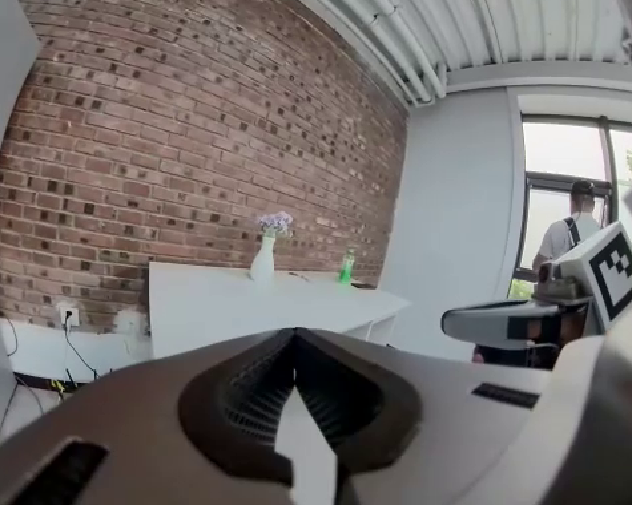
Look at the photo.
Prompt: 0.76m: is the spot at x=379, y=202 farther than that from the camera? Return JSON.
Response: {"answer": true}

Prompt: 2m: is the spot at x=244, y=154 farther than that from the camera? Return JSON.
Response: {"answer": false}

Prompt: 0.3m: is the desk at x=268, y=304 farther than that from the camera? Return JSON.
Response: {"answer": true}

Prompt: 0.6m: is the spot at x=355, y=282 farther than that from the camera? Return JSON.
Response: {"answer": true}

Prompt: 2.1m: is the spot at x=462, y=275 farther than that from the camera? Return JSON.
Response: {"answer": false}

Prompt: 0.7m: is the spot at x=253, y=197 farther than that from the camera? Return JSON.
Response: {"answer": true}

